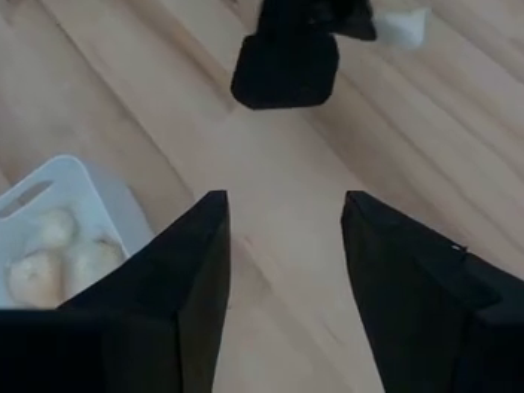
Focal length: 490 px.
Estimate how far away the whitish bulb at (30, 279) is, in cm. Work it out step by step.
Actual size ≈ 4.4 cm
Edges: (8, 279), (61, 279)
Size in pixels = 61 − 8 = 53 px
Depth = focal length × actual size ÷ size in pixels = 490 × 4.4 ÷ 53 = 40.7 cm
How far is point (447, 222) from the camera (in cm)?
36.7
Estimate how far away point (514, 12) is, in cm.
39.1
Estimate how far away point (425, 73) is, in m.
0.398
